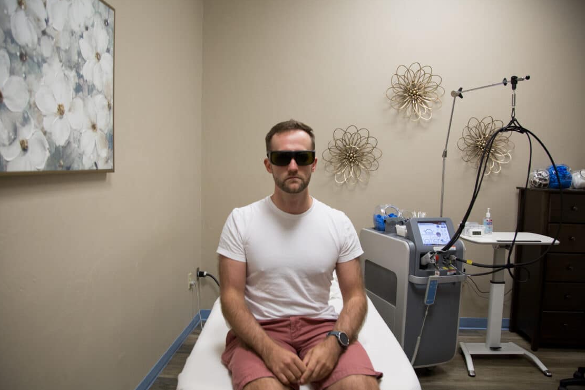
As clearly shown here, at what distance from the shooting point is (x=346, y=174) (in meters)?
2.86

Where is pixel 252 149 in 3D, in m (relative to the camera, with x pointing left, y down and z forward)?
(0.30, -0.34, 2.84)

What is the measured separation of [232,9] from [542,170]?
98.1 inches

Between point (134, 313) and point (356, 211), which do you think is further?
point (356, 211)

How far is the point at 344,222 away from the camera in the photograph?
1517 mm

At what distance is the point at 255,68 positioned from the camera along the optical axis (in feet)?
9.23

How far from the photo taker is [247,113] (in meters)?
2.83

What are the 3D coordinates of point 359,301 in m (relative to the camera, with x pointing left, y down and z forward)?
(-0.25, 0.40, 1.42)

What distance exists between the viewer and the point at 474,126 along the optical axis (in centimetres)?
280

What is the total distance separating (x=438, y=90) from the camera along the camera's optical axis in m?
2.79

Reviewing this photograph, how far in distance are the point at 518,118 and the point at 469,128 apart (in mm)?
361

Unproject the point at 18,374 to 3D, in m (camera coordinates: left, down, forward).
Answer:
(0.80, 0.52, 1.08)

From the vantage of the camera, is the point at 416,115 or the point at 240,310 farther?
the point at 416,115

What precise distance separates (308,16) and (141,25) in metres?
1.34

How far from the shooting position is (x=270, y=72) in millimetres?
2813

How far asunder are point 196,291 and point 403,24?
249cm

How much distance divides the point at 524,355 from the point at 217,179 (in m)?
2.40

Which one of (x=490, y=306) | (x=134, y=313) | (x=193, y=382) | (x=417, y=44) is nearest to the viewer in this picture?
(x=193, y=382)

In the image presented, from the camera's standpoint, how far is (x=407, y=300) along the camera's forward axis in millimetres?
2099

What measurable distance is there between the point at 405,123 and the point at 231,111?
1.30m

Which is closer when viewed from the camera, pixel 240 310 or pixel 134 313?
pixel 240 310

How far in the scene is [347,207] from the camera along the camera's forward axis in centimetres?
287

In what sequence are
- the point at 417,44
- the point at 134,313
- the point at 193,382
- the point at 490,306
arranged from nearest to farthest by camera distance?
1. the point at 193,382
2. the point at 134,313
3. the point at 490,306
4. the point at 417,44
